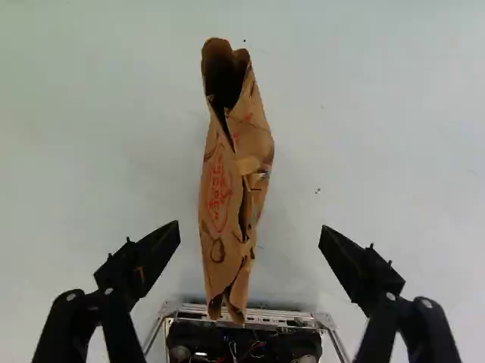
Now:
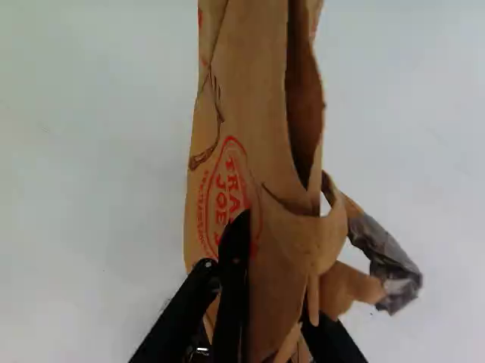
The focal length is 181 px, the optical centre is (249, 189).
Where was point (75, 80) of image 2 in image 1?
[68, 75]
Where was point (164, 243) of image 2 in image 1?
hidden
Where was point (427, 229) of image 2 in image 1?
[433, 230]
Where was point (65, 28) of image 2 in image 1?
[58, 21]
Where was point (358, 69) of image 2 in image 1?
[364, 63]
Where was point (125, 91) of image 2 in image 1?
[120, 86]
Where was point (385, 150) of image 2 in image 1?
[392, 149]
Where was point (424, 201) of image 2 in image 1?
[431, 202]
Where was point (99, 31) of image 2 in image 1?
[93, 23]
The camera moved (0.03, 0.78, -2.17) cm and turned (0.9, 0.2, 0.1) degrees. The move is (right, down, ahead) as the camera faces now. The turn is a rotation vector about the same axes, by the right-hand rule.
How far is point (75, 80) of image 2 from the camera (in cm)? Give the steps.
Same point in image 1: (68, 75)
Lens distortion: too large to triangulate
Depth ≈ 52.9 cm
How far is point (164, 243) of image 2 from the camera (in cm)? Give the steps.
Same point in image 1: hidden, so can't triangulate
Depth ≈ 63.4 cm
